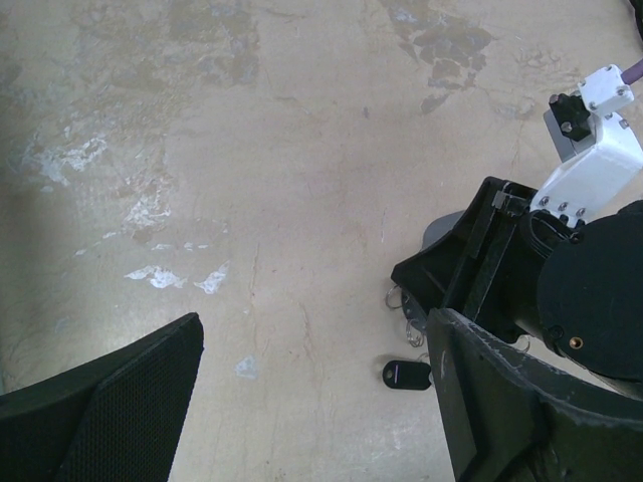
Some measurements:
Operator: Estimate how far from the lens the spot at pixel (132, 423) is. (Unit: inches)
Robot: 3.7 inches
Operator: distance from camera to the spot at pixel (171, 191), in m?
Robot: 0.339 meters
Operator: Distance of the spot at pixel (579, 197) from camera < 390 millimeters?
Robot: yes
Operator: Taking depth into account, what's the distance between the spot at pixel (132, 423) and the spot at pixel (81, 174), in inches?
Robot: 11.4 inches
